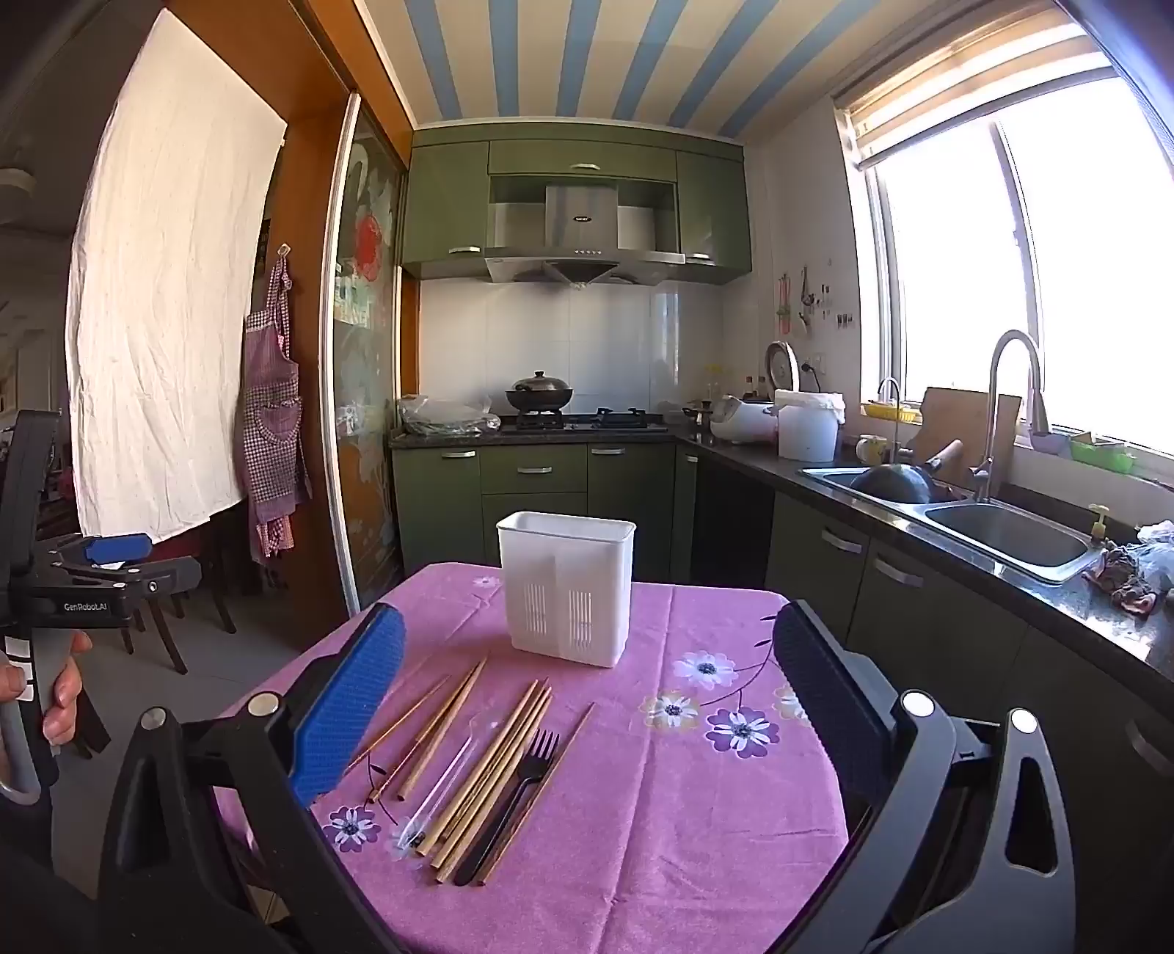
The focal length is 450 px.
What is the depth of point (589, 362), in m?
2.44
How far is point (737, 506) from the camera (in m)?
1.40
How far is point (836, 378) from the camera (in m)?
1.59
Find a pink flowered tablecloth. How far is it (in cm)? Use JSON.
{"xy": [682, 822], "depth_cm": 26.9}
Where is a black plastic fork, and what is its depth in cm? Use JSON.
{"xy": [524, 776], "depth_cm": 32.0}
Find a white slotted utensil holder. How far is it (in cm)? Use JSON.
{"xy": [566, 588], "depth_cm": 47.2}
